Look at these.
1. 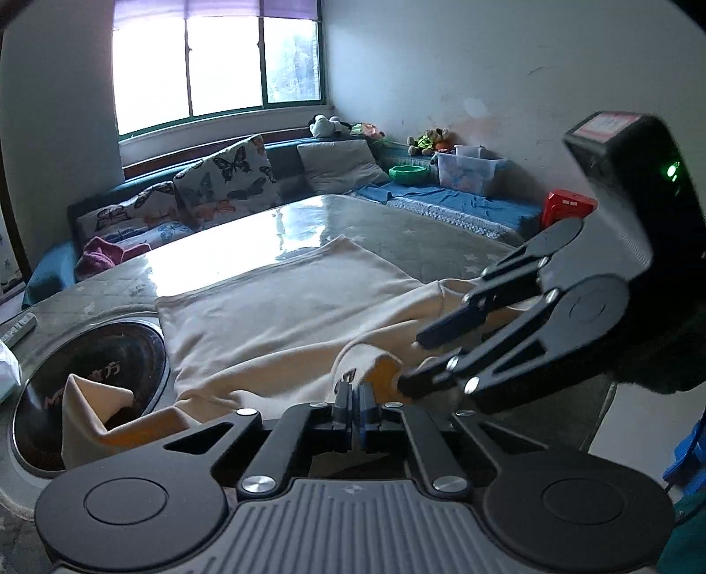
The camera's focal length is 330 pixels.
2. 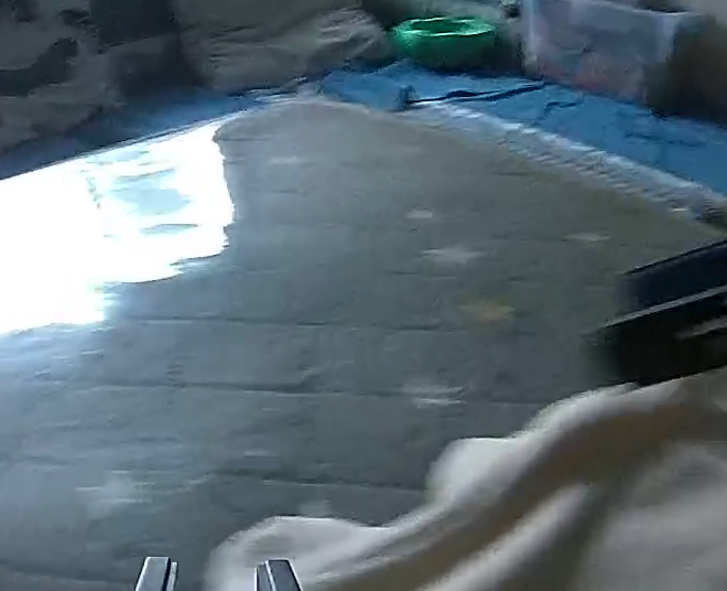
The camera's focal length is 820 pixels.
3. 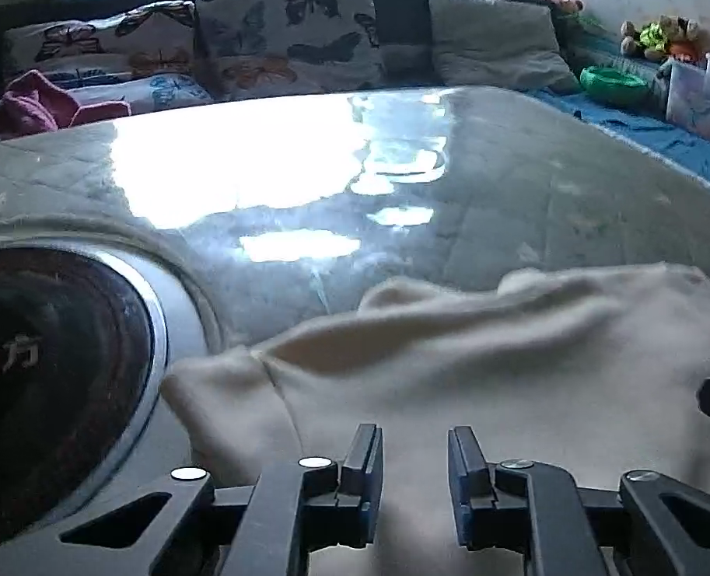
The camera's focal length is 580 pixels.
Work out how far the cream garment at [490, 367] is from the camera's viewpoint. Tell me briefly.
Estimated at 8.6 inches.
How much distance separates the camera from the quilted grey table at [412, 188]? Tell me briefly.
I'd estimate 17.0 inches.
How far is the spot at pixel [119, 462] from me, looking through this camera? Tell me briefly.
About 8.3 inches from the camera.
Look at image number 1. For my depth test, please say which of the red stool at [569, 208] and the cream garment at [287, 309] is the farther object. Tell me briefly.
Looks like the red stool.
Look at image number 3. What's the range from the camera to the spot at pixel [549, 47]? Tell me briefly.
About 87.2 inches.
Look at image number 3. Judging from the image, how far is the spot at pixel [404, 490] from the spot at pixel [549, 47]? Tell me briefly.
It's about 96.8 inches.
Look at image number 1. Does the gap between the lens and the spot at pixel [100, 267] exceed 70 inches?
no
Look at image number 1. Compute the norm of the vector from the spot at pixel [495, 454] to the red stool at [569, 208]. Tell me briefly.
Approximately 74.3 inches.
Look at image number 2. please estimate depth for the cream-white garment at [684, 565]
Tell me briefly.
9.7 inches or so.
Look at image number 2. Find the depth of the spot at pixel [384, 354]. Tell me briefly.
14.4 inches.
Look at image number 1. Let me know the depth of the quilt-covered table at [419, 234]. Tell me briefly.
21.5 inches.
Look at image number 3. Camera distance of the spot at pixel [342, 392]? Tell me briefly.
Roughly 8.3 inches from the viewpoint.
